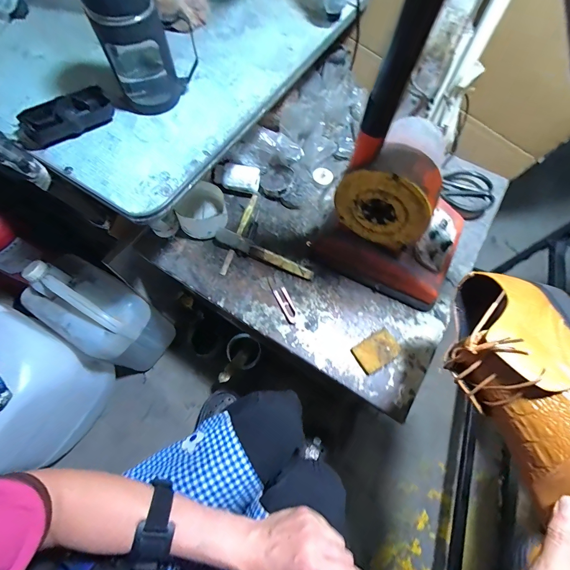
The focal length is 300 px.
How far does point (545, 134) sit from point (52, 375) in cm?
111.3

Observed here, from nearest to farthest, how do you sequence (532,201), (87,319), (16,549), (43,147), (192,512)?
(16,549)
(192,512)
(43,147)
(87,319)
(532,201)

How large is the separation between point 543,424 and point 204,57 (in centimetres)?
61.5

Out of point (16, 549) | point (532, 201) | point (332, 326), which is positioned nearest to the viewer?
point (16, 549)

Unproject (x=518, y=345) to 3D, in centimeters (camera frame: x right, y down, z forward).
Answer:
(20.4, 5.3, 26.5)

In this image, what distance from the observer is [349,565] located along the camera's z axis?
0.290 m

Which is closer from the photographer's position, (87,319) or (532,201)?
(87,319)

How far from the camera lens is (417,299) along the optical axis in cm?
49.9

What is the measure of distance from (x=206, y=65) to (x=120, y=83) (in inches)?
5.36

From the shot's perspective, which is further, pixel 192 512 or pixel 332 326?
pixel 332 326

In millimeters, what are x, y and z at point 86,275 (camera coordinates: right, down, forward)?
(-415, -21, 632)

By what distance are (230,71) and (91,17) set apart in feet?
0.623

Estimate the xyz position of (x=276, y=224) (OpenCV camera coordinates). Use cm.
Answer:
(-1.7, -11.9, 59.3)

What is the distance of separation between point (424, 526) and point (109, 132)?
1023 millimetres

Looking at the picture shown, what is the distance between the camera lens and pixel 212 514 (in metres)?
0.324

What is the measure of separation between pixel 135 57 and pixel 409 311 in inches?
21.64

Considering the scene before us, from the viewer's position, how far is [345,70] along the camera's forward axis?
644mm

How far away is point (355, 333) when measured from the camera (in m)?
0.510

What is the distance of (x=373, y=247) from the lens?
1.611 feet

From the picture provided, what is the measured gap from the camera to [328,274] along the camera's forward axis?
551mm

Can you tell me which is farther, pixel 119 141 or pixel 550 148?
pixel 550 148

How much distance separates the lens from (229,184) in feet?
1.907

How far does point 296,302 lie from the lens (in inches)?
20.83
